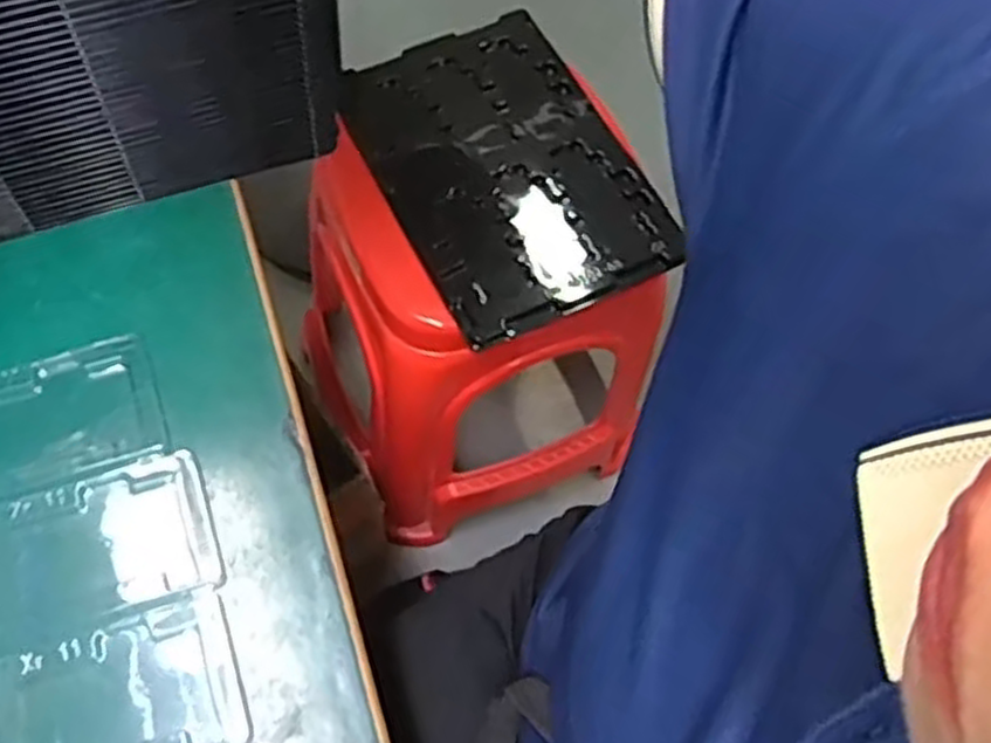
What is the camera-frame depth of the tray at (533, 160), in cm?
88.1
